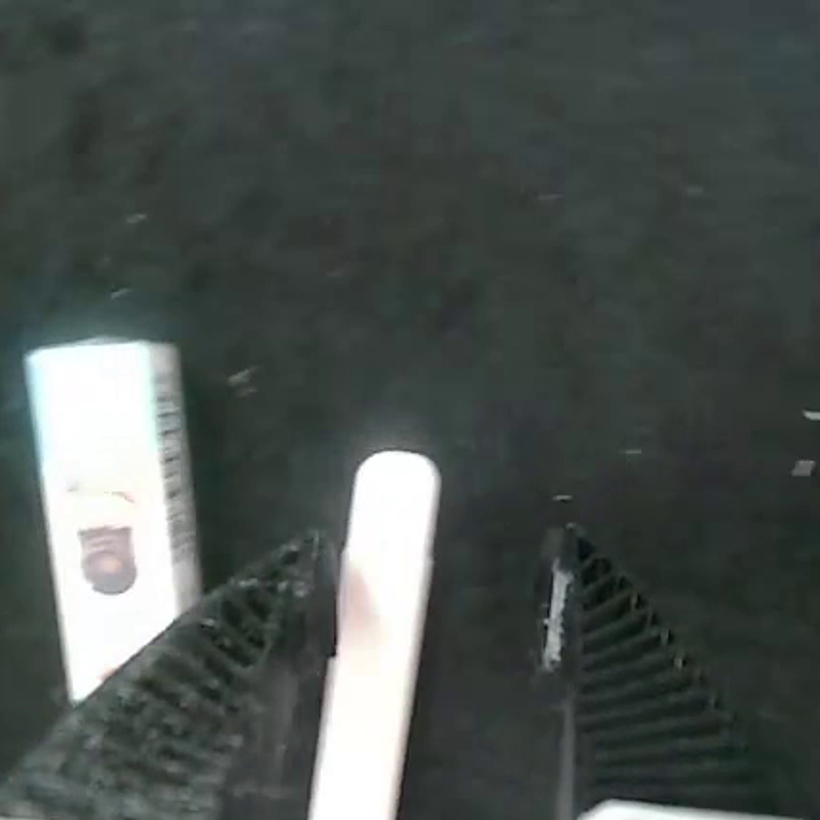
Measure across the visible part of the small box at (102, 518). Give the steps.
Physical span ≈ 2.0 cm
Edge pixels: (46, 525), (192, 507)
Span in the image = √((192 - 46)² + (525 - 507)²) = 147 px
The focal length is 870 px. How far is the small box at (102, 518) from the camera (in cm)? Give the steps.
Depth = focal length · physical span / span in the image = 870 · 2.0 / 147 = 11.8 cm
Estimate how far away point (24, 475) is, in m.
0.140
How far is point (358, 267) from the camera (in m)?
0.135
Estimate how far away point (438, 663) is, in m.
0.141
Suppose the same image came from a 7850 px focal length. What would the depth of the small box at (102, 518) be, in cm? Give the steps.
Depth = focal length · physical span / span in the image = 7850 · 2.0 / 147 = 106.8 cm
